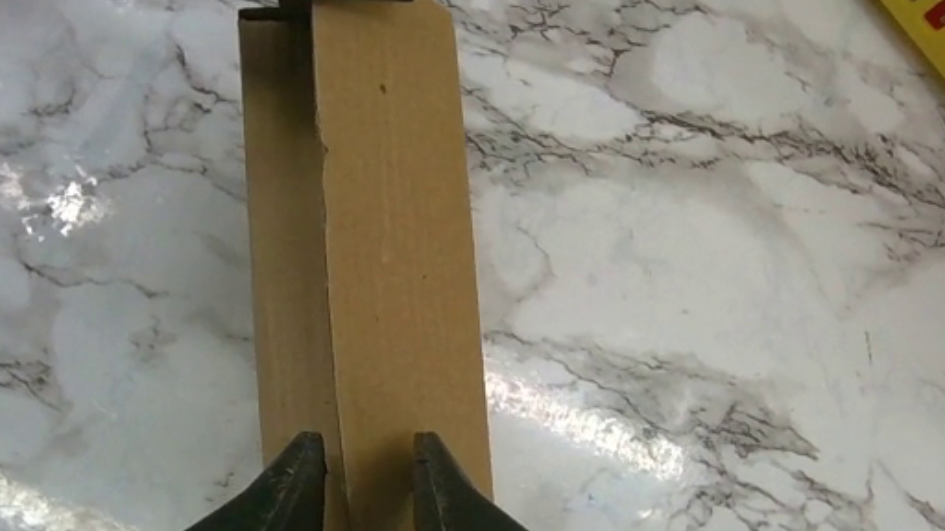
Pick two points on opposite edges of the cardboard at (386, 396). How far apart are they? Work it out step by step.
Physical size ≈ 5.3 cm
Endpoints: (261, 406), (482, 389)
Size in the image = √((482 − 261)² + (406 − 389)²) = 222 px
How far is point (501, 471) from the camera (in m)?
0.266
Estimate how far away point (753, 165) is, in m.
0.285
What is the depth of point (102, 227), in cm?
26.3
